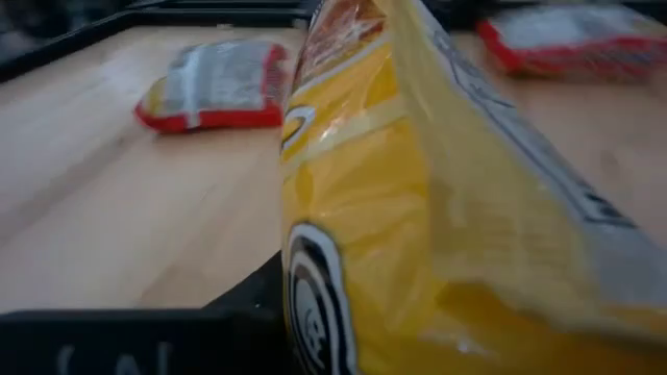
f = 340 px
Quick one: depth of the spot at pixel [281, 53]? 352 mm
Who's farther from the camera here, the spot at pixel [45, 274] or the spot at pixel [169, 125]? the spot at pixel [169, 125]
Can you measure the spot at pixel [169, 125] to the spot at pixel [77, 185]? 79 mm
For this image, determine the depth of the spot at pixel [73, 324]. 34 mm
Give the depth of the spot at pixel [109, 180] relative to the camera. 251 mm
